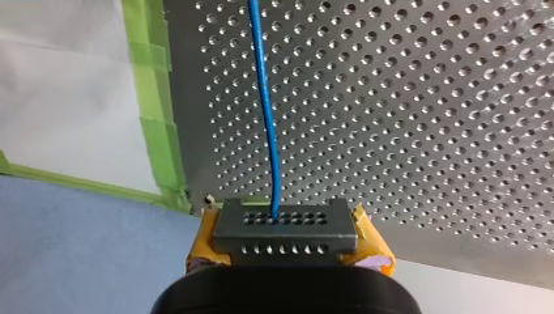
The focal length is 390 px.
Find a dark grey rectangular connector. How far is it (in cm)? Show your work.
Position in the image: (305, 238)
Edges: (214, 232), (356, 232)
Size in the image = 356 − 214 = 142 px
Real size ≈ 4.1 cm
Depth = focal length × real size / size in the image = 390 × 4.1 / 142 = 11.3 cm
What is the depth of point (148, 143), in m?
0.474
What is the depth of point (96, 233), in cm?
63.0
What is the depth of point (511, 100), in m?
0.337
